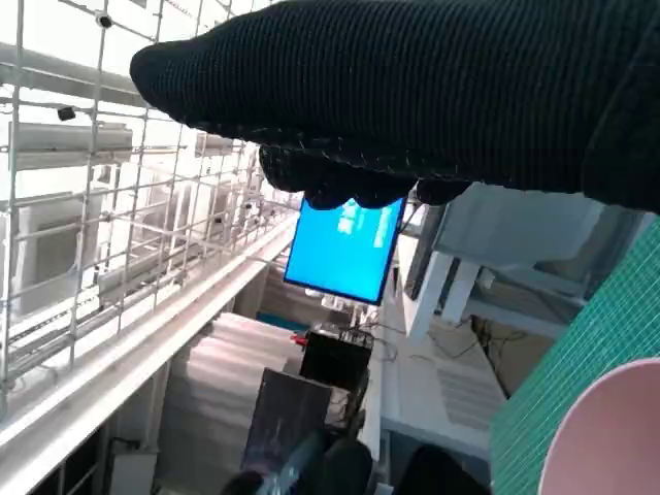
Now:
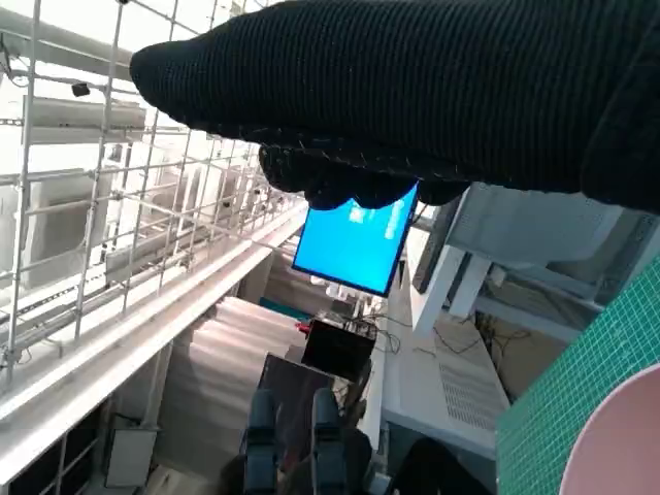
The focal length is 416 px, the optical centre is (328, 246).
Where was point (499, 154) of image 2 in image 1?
on the gripper
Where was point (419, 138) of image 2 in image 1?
on the gripper
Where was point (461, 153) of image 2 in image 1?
on the gripper
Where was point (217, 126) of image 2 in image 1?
on the gripper
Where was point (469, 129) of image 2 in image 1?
on the gripper
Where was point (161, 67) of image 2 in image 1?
on the gripper
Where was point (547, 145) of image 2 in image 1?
on the gripper
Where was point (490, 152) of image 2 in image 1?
on the gripper
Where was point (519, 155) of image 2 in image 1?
on the gripper
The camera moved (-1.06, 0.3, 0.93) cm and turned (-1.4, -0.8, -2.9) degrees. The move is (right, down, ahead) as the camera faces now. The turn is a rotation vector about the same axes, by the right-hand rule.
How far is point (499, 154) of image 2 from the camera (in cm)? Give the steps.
In image 1: it moves with the camera, so can't triangulate
Depth ≈ 6.1 cm
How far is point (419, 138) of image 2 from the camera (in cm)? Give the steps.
In image 1: it moves with the camera, so can't triangulate
Depth ≈ 6.5 cm
